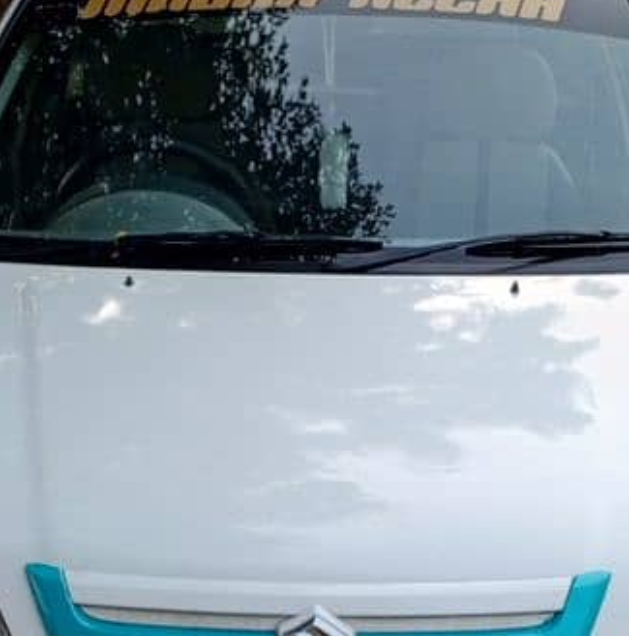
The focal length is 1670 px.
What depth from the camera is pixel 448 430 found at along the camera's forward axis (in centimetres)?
252

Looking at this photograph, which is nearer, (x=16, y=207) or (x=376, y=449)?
(x=376, y=449)

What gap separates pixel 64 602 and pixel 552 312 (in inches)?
41.6

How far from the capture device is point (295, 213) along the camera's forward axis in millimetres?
3176

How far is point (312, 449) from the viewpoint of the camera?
8.07 ft

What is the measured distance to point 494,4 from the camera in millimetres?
3516

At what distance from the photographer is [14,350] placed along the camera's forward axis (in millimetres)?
2765

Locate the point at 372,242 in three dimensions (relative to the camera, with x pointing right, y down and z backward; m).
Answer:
(0.11, -0.14, -3.08)

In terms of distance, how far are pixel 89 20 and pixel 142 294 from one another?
2.89 feet

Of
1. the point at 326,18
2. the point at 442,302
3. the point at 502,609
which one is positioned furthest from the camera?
the point at 326,18

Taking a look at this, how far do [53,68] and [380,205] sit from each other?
2.67 ft

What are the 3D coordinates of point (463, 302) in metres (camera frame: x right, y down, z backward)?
(0.26, -0.03, -2.89)

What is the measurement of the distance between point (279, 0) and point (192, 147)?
0.41 metres

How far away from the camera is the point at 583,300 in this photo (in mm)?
2916

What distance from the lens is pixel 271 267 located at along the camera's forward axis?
3002 millimetres

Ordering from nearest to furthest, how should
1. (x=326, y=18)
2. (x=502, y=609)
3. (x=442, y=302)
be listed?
(x=502, y=609) < (x=442, y=302) < (x=326, y=18)

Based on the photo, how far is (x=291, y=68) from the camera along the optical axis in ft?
11.3

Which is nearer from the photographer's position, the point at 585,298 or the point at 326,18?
the point at 585,298

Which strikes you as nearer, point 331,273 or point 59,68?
point 331,273

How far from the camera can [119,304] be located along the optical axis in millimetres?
2904

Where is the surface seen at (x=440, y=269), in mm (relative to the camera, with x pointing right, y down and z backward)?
(225, -86, -2997)

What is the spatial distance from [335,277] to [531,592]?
2.95ft

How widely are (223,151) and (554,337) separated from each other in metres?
0.88
